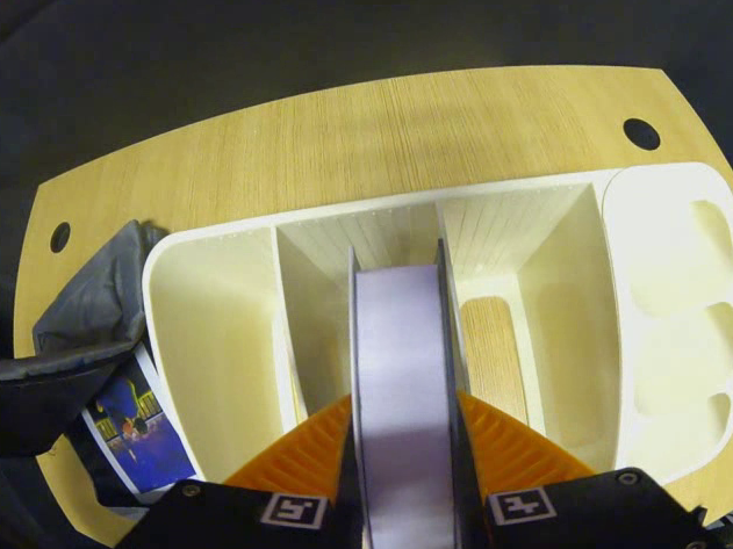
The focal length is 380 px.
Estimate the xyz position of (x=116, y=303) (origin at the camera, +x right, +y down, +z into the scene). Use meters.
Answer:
(-0.271, 0.041, 0.336)

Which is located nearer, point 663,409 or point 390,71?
point 663,409

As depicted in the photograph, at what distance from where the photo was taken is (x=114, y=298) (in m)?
0.338

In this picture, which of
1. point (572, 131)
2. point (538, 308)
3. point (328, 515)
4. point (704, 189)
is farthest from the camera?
point (572, 131)

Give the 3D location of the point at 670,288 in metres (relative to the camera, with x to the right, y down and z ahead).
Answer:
(0.152, 0.012, 0.141)

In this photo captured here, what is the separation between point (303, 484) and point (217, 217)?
1.239 ft

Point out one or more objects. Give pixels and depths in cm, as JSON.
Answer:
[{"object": "cream plastic bookshelf", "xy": [670, 284], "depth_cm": 14.1}]

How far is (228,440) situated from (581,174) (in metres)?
0.300

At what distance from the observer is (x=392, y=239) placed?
0.192 m

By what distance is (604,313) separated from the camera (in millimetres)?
156

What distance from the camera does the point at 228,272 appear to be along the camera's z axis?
0.759 ft

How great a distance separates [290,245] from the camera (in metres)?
0.187

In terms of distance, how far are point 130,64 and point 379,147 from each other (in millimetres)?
326

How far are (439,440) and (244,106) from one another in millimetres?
497

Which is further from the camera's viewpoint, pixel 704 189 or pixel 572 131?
pixel 572 131

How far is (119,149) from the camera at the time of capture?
481 mm

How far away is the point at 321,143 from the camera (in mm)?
407

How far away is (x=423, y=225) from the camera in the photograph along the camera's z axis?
17.9cm
